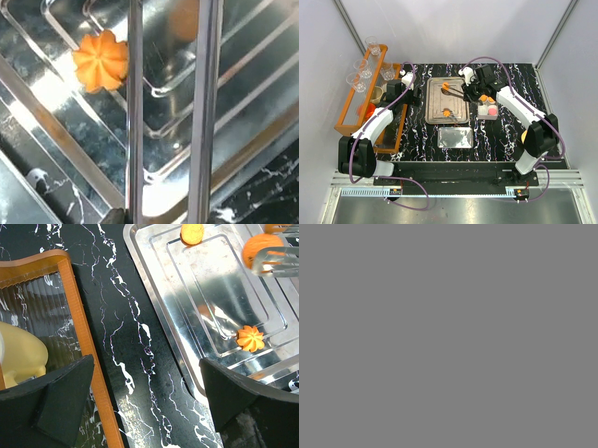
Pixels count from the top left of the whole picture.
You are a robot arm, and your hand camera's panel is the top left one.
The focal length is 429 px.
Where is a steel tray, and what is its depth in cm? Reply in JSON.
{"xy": [289, 12], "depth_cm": 30.5}
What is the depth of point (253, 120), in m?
0.31
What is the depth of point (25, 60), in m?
0.32
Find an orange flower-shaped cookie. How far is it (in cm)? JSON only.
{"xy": [102, 59], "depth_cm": 30.1}
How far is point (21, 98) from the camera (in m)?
0.31
